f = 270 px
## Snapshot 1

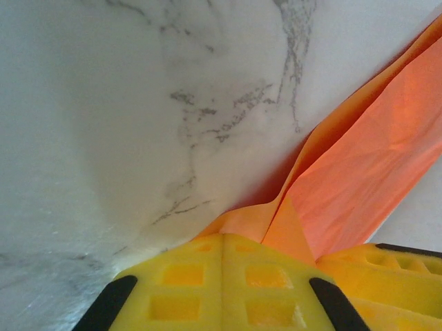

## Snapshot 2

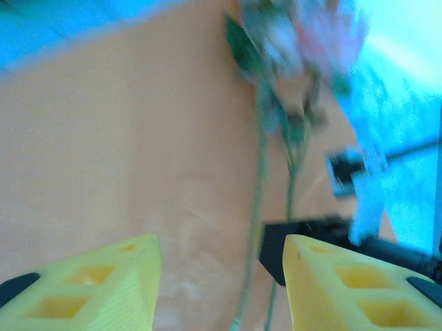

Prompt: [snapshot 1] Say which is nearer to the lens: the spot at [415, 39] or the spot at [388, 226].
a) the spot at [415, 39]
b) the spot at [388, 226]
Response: a

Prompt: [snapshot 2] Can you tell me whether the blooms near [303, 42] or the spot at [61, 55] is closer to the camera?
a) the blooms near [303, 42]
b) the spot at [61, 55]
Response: b

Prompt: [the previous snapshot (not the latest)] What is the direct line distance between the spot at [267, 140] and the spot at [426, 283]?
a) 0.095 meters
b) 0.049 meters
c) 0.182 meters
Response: a

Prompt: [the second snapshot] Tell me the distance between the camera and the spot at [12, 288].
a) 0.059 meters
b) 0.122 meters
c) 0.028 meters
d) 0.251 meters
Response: a

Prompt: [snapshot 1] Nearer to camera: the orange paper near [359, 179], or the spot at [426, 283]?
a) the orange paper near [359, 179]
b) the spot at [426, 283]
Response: b

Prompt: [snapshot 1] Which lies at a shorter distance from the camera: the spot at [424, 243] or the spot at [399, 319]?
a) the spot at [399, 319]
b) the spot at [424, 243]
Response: a

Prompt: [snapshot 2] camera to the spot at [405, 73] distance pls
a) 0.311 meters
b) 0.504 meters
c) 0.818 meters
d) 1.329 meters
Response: b

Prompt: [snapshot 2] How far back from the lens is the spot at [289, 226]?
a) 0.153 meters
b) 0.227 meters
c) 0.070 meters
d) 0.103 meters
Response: b

